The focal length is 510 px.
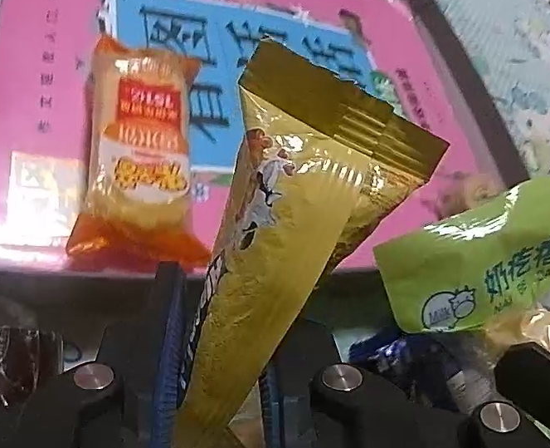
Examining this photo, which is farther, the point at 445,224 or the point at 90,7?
the point at 90,7

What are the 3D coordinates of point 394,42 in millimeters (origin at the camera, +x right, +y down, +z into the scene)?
(87, -125, 339)

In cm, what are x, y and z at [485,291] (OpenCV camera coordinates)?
(6.8, 2.3, 15.5)

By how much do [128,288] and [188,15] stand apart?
0.550 feet

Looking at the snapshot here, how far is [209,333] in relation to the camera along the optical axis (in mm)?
96

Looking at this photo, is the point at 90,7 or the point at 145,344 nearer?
the point at 145,344

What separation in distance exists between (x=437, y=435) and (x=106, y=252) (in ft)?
0.405

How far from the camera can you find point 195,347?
100 mm

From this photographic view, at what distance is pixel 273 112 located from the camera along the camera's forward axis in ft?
0.301

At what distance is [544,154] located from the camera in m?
0.378

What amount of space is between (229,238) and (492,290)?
102 mm

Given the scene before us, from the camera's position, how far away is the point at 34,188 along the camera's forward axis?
174 mm

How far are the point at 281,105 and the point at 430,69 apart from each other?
0.944ft

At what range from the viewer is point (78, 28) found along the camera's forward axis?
8.50 inches

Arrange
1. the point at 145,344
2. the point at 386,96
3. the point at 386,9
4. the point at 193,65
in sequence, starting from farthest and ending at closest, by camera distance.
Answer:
the point at 386,9 > the point at 386,96 > the point at 193,65 > the point at 145,344

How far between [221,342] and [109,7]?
20.4cm

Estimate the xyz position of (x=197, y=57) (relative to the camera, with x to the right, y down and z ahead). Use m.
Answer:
(-0.039, -0.083, 0.245)

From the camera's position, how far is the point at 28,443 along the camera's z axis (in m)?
0.064

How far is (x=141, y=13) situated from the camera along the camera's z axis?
0.241m

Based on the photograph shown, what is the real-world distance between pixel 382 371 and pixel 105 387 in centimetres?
13.6

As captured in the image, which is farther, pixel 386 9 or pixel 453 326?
pixel 386 9

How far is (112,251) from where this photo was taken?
0.166 meters

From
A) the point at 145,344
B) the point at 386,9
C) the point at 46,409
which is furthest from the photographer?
the point at 386,9
